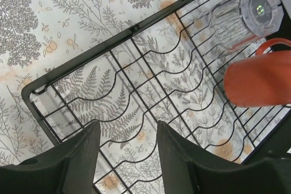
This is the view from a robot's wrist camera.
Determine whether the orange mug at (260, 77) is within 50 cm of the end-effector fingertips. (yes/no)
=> Yes
